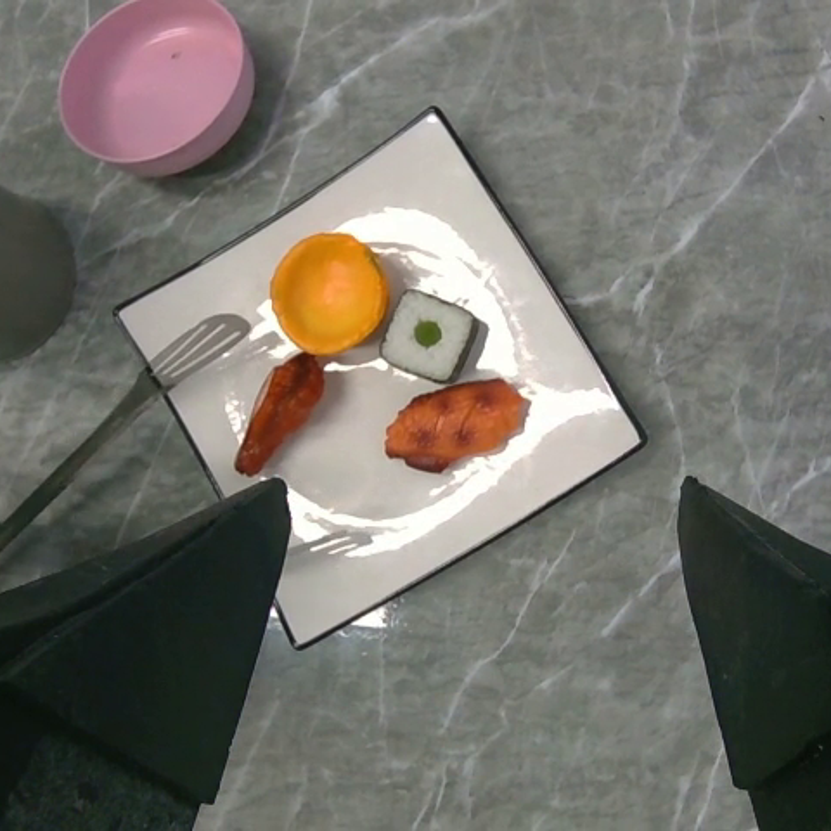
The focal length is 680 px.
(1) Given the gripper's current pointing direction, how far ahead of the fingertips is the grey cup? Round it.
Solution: Approximately 21 centimeters.
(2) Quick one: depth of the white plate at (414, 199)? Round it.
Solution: About 37 centimeters.
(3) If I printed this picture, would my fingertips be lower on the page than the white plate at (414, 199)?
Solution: Yes.
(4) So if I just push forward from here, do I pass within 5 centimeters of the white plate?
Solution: no
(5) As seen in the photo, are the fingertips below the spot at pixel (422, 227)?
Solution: Yes.
